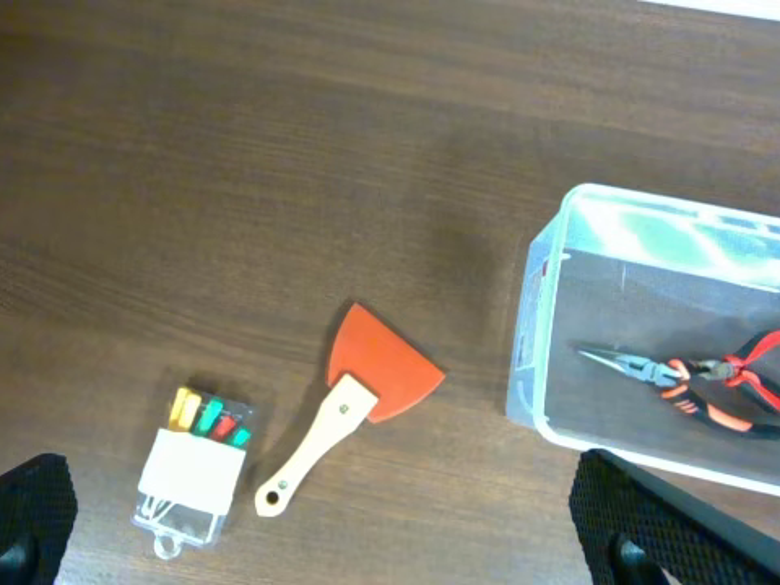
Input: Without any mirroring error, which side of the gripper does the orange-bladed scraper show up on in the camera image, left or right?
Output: right
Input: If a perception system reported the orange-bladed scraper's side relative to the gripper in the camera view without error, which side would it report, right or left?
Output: right
